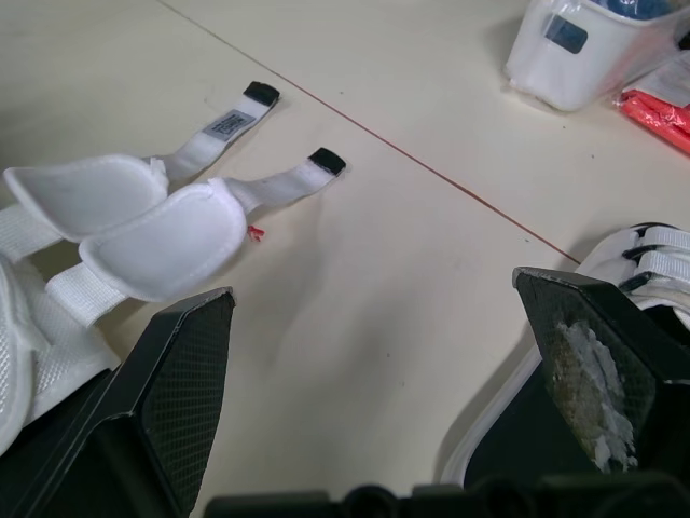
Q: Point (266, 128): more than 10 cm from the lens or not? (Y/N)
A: Y
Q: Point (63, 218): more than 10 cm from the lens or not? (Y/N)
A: Y
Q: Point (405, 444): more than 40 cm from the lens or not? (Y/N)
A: N
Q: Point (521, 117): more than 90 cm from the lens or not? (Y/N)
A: N
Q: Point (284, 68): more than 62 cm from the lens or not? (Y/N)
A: N
